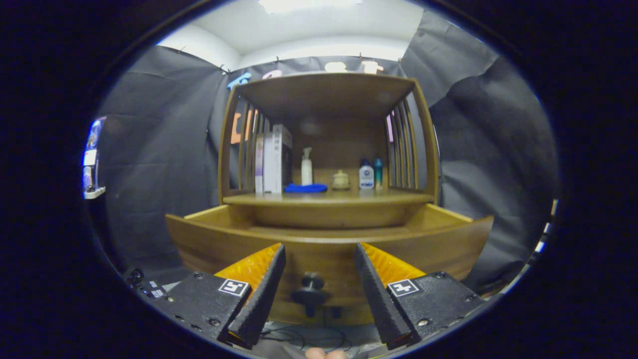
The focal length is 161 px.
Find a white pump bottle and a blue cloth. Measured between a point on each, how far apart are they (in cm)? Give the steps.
White pump bottle: pixel (307, 168), depth ≈ 65.1 cm
Blue cloth: pixel (305, 187), depth ≈ 55.4 cm
Offset across the image ≈ 8.9 cm
Depth offset = 65.1 - 55.4 = 9.7 cm
Total distance = sqrt(offset across the image^2 + depth offset^2) = sqrt(8.9^2 + 9.7^2) = 13.2 cm
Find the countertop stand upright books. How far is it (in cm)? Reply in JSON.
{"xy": [272, 160], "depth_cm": 54.4}
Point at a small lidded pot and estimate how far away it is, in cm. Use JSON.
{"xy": [340, 180], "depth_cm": 61.5}
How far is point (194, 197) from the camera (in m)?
0.94
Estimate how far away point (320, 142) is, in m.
0.70
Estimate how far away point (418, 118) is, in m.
0.89
